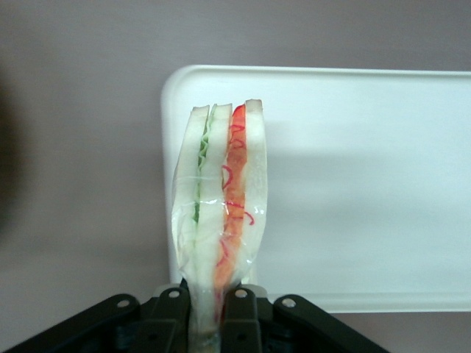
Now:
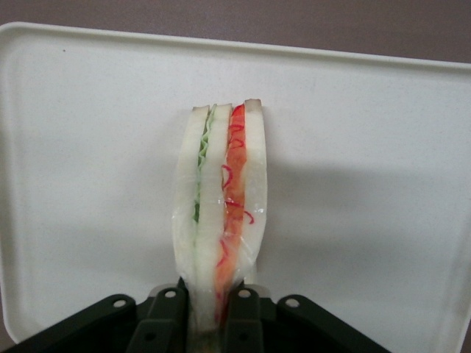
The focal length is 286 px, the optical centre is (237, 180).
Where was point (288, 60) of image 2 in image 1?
[388, 77]
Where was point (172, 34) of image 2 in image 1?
[304, 64]
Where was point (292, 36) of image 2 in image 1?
[390, 60]
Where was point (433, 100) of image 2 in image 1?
out of view
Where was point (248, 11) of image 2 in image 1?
[359, 44]
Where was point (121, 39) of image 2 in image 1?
[266, 69]
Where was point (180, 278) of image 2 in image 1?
on the gripper
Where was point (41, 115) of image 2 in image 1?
hidden
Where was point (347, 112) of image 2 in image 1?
[428, 111]
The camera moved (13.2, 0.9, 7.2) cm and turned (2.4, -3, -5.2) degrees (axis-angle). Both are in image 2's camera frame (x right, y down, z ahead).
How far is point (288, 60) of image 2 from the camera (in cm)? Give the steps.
Match in image 1: (388, 77)
Lens distortion: small
With the camera's turn undone = (388, 77) rotated by (-2.4, 3, 5.2) degrees = (414, 102)
Shift in x = 414 - 288 = 126 px
Pixels from centre = 414 - 237 = 177 px
Depth = (focal length · move right - pixels from centre · move ahead) / shift = (286 · 13.2 - 177 · 7.2) / 126 = (3775.2 - 1274.4) / 126 = 2500.8 / 126 = 19.8 cm
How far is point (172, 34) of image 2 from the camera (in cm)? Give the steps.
Match in image 1: (304, 64)
Lens distortion: small
With the camera's turn undone = (304, 64) rotated by (-2.4, 3, 5.2) degrees = (329, 83)
Shift in x = 329 - 172 = 157 px
Pixels from centre = 329 - 237 = 92 px
Depth = (focal length · move right - pixels from centre · move ahead) / shift = (286 · 13.2 - 92 · 7.2) / 157 = (3775.2 - 662.4) / 157 = 3112.8 / 157 = 19.8 cm
